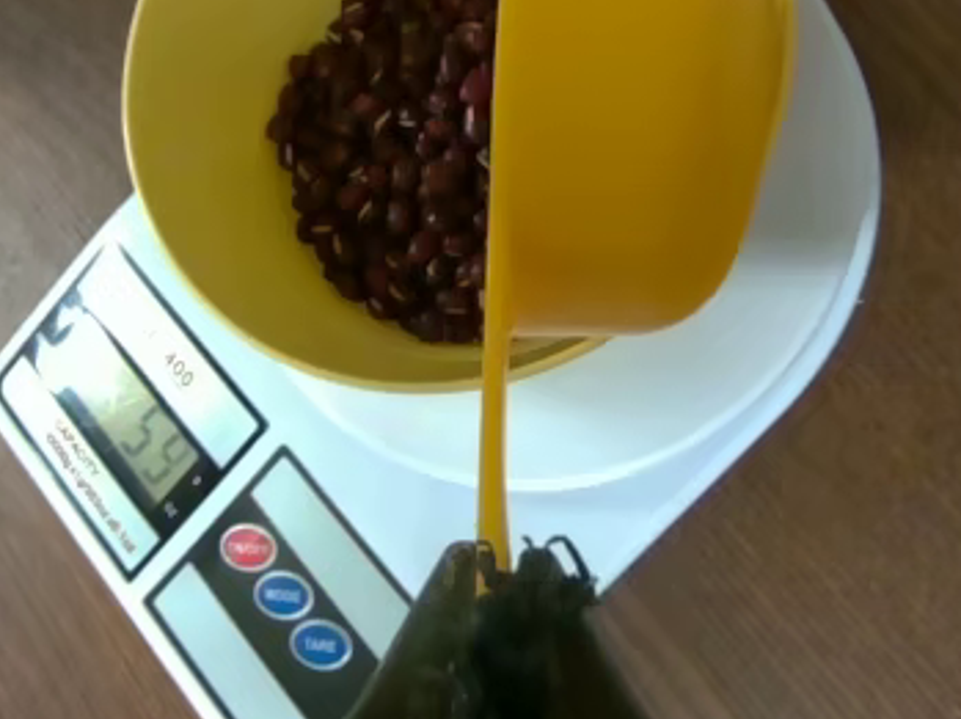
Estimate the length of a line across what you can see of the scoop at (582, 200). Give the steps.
Actual span ≈ 3.1 cm
Edge pixels: (491, 195), (749, 210)
Apparent span = √((749 - 491)² + (210 - 195)²) = 258 px
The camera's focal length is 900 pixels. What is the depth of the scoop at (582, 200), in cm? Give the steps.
Depth = focal length × actual span / apparent span = 900 × 3.1 / 258 = 10.8 cm
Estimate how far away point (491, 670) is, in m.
0.07
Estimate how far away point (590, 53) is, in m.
0.10
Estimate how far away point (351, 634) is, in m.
0.20
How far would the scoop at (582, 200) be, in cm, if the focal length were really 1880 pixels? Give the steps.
Depth = focal length × actual span / apparent span = 1880 × 3.1 / 258 = 22.6 cm
